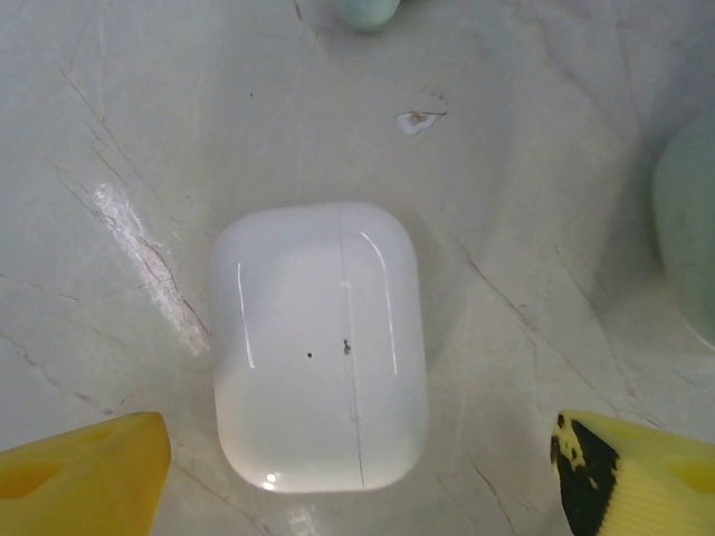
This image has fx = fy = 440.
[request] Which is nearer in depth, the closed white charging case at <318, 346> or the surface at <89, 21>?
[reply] the closed white charging case at <318, 346>
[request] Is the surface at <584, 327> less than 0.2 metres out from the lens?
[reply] yep
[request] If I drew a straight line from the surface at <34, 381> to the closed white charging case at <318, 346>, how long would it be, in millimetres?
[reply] 76 millimetres
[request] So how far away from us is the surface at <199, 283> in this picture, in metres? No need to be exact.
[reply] 0.11 metres
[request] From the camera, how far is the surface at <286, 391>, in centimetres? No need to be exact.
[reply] 9 centimetres
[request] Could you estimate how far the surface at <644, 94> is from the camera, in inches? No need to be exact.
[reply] 4 inches
